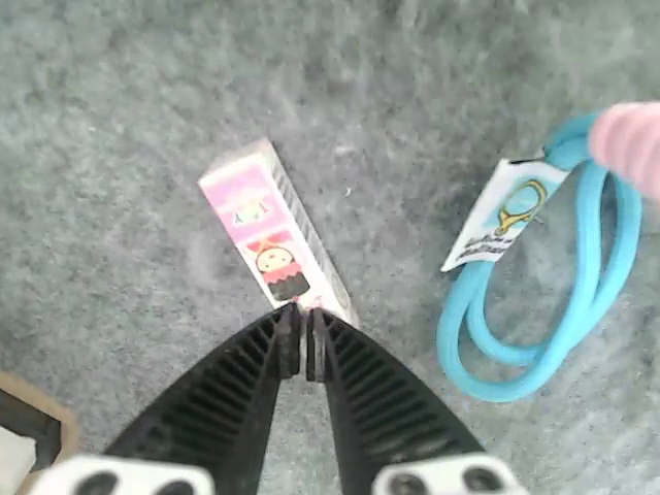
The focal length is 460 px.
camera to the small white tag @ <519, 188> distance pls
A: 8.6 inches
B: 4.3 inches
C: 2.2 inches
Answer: B
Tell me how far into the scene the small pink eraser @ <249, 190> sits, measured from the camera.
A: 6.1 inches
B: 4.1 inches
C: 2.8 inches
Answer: B
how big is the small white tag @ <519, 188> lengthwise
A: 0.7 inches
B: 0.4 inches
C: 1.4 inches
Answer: C
